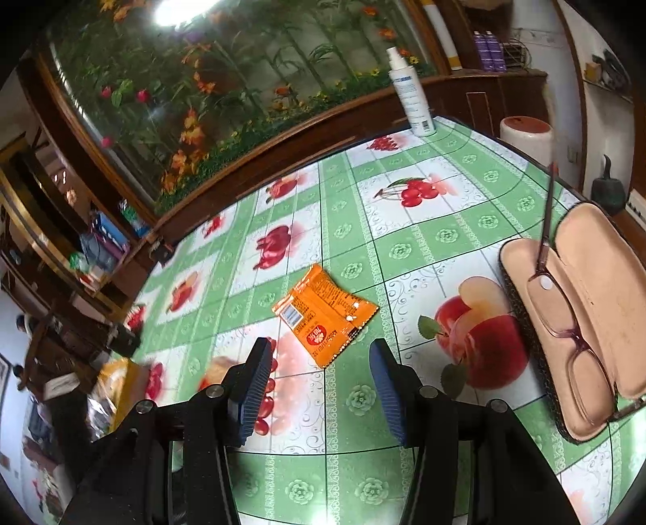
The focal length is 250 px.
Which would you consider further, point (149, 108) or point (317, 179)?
point (149, 108)

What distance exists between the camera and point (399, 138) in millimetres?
403

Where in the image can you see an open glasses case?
(525, 263)

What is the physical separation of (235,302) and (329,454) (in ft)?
0.72

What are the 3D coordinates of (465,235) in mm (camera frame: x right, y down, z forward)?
(140, -42, 205)

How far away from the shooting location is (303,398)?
0.597 feet

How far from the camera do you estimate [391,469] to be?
119 millimetres

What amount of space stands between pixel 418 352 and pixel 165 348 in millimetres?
357

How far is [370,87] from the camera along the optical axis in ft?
2.89

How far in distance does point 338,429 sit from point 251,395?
0.333ft

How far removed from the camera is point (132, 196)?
1.11m

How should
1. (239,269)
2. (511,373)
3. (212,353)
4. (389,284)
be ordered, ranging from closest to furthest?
(511,373)
(389,284)
(212,353)
(239,269)

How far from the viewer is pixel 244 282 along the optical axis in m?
0.33

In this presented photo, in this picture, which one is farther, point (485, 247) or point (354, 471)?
point (485, 247)

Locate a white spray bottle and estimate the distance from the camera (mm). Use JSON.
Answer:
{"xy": [411, 93], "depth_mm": 310}

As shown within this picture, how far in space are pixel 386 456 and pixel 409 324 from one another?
0.10 meters

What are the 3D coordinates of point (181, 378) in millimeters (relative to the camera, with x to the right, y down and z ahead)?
(-177, 128, 265)

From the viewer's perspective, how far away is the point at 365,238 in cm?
26.8

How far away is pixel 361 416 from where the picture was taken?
0.15 m
